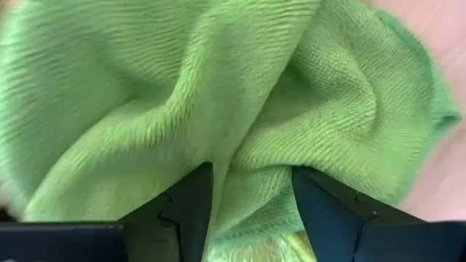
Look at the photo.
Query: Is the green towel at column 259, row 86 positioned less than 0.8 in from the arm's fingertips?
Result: No.
